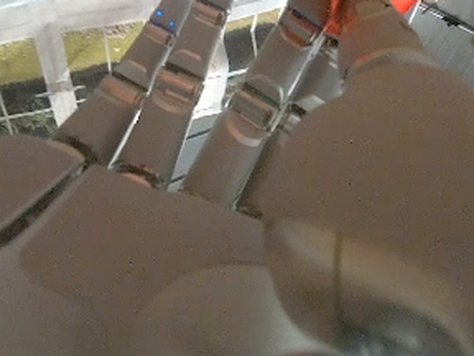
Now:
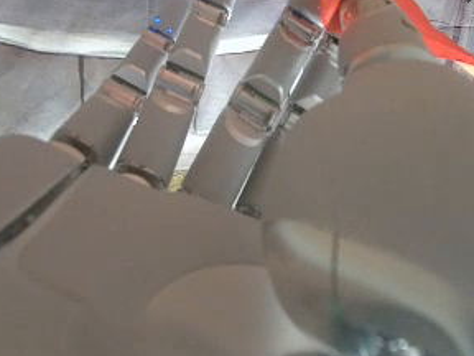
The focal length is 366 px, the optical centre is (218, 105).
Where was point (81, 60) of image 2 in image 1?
out of view
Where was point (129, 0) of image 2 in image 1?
out of view
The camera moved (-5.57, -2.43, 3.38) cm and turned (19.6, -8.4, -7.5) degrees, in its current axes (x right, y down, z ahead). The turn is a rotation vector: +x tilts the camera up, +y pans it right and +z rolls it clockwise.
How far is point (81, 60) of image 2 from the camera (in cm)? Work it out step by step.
Same point in image 1: out of view, so can't triangulate
Depth by eye ≈ 51.1 cm
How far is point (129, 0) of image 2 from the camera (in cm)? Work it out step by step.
Same point in image 1: out of view, so can't triangulate
Depth by eye ≈ 50.9 cm
